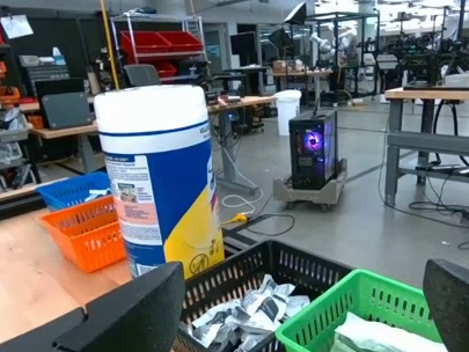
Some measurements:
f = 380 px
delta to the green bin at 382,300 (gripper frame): Right: 9 cm / down: 13 cm / forward: 17 cm
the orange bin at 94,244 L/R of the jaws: Left
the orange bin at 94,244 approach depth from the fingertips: 30 cm
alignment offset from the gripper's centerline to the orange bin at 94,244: Left: 22 cm / down: 14 cm
